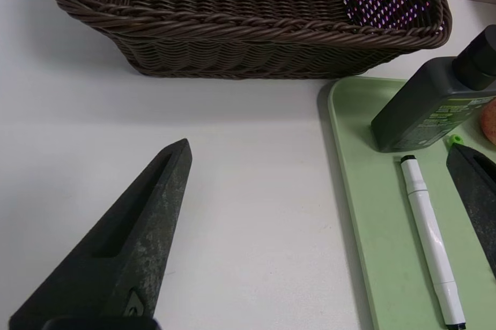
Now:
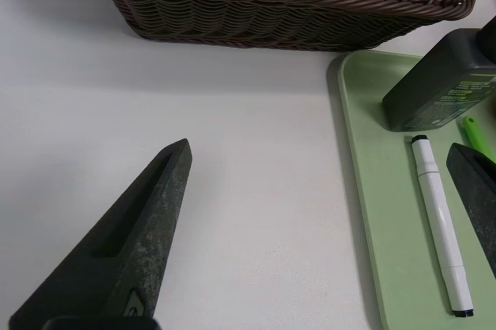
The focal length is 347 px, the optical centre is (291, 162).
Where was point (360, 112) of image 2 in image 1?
[349, 135]
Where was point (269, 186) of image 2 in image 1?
[265, 210]
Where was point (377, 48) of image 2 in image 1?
[364, 74]
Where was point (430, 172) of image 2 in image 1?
[419, 191]
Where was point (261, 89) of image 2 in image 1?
[256, 118]
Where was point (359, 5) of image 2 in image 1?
[342, 40]
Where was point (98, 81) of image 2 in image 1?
[103, 117]
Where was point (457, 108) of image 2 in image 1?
[441, 129]
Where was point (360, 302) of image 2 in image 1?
[355, 320]
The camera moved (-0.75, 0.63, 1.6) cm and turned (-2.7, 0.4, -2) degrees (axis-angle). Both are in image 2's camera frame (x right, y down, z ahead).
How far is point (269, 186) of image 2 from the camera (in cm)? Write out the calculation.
Same point in image 1: (265, 210)
Lens distortion: small
Without the rotation = (265, 210) rotated by (2.7, -0.4, 2) degrees = (261, 192)
Shift in x = 261 - 269 = -8 px, too small to triangulate
Depth ≈ 26.9 cm
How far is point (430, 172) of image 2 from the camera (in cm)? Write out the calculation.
Same point in image 1: (419, 191)
Lens distortion: small
Without the rotation = (419, 191) rotated by (2.7, -0.4, 2) degrees = (415, 179)
Shift in x = 415 - 430 = -15 px
Pixels from centre = 415 - 291 = 124 px
Depth = (focal length · move right - pixels from centre · move ahead) / shift = (347 · (-0.75) - 124 · 1.6) / (-15) = (-260.25 - 198.4) / (-15) = -458.65 / (-15) = 30.6 cm
